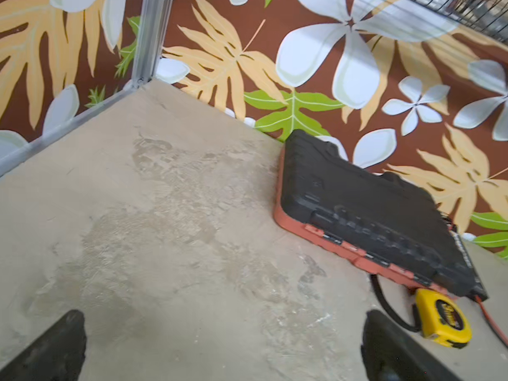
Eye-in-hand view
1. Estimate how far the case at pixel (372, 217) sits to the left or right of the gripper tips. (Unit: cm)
Right by 19.8 cm.
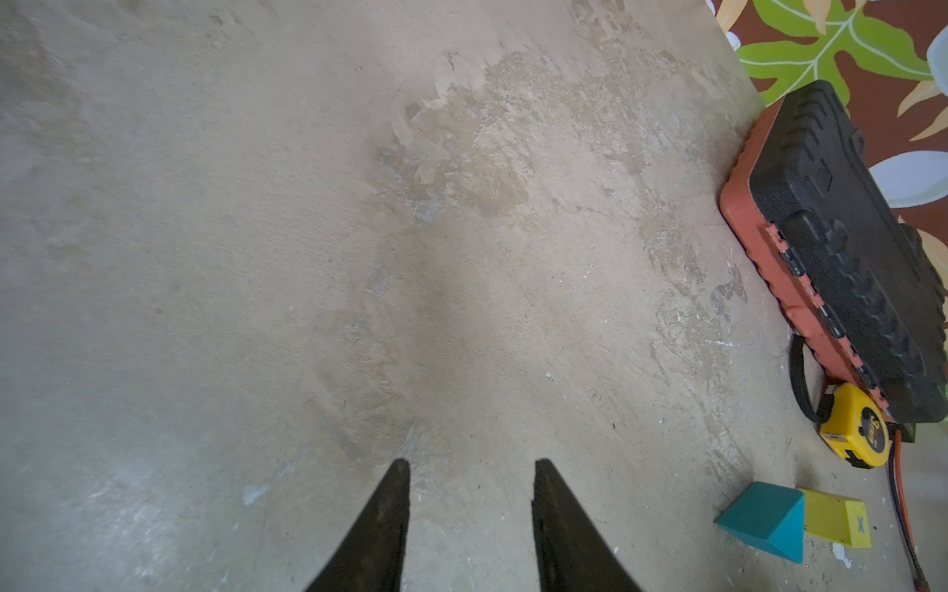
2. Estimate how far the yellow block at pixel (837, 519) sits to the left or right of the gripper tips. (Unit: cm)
Right by 26.8 cm.
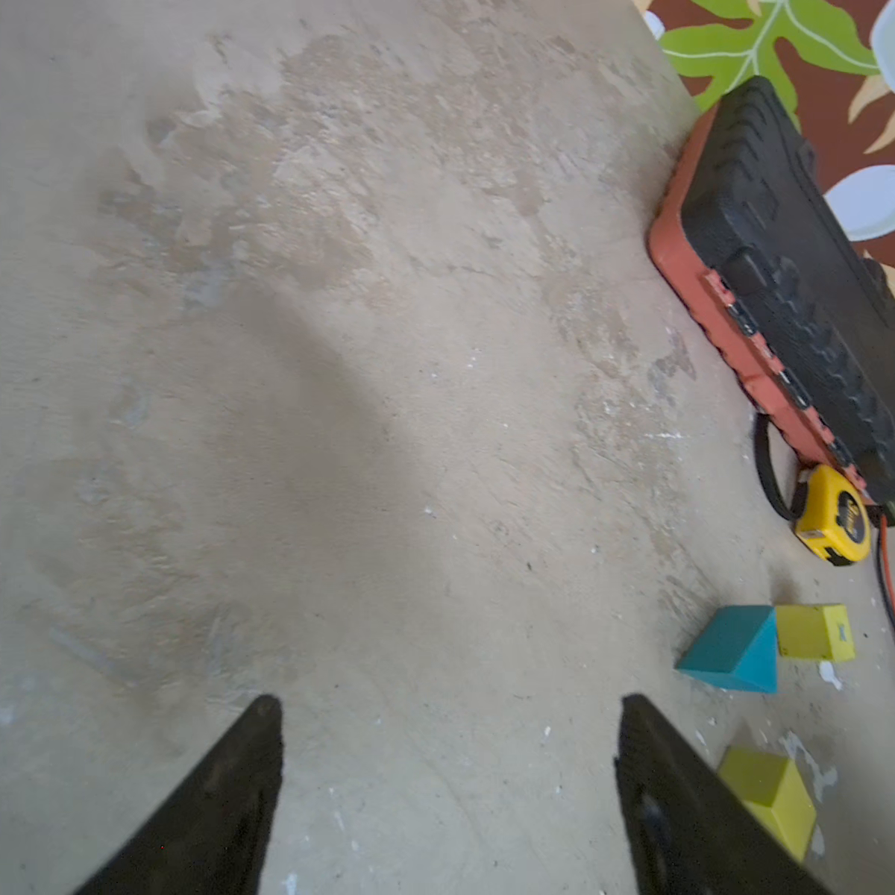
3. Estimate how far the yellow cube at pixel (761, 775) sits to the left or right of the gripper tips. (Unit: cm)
Right by 14.9 cm.
